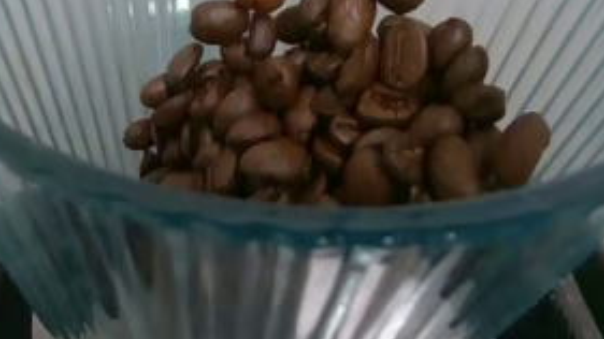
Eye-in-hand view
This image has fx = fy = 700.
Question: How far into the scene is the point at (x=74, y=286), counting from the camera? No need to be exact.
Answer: 0.06 meters from the camera.

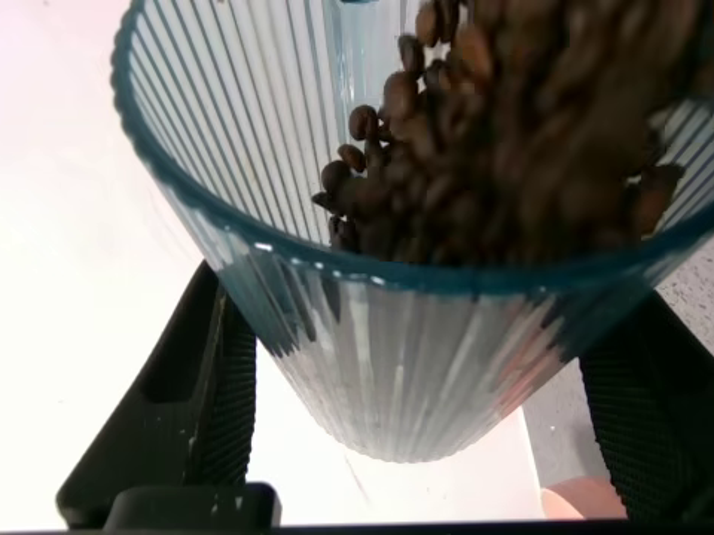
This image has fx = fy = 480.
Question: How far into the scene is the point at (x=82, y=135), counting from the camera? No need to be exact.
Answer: 0.40 meters from the camera.

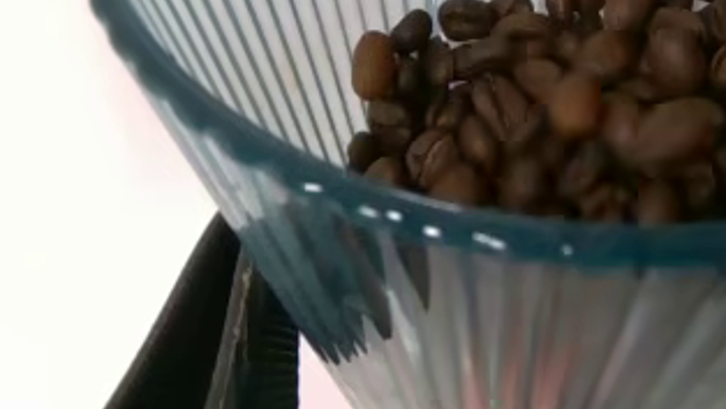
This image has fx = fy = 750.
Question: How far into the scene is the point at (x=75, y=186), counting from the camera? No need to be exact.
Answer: 0.38 meters from the camera.

